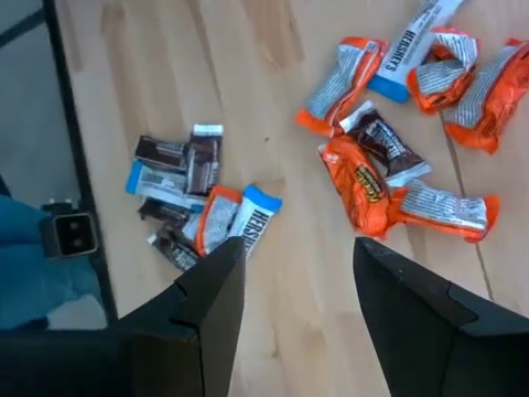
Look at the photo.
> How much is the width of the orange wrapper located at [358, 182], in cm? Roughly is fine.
about 3 cm
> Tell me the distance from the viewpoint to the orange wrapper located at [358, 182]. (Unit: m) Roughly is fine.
about 0.27 m
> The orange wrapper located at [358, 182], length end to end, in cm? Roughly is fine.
about 9 cm
